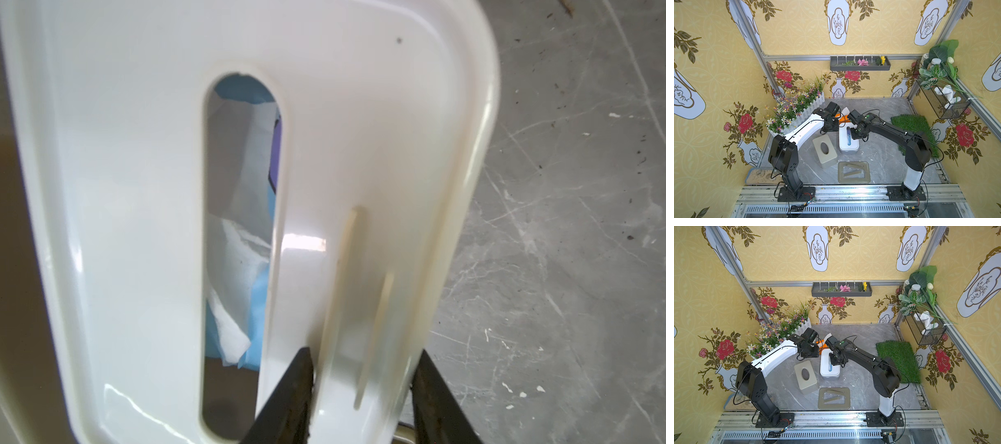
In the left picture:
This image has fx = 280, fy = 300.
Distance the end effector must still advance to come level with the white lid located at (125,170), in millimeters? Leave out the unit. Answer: 20
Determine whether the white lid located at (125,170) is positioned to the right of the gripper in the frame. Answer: No
